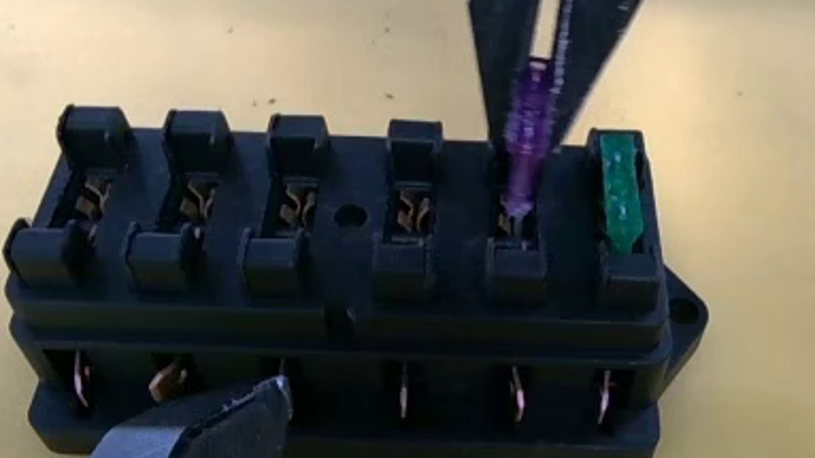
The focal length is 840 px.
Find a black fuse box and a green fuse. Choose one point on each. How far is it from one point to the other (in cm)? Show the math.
Black fuse box: pixel (196, 254), depth ≈ 11.6 cm
Green fuse: pixel (616, 143), depth ≈ 12.3 cm
Gap in the image plane ≈ 6.1 cm
Depth gap = 12.3 - 11.6 = 0.7 cm
Total distance = √(gap in the image plane² + depth gap²) = √(6.1² + 0.7²) = 6.1 cm
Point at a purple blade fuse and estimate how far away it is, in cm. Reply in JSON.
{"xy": [530, 101], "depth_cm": 10.6}
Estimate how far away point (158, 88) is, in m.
0.18
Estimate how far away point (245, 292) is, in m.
0.11
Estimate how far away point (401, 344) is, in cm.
11.5
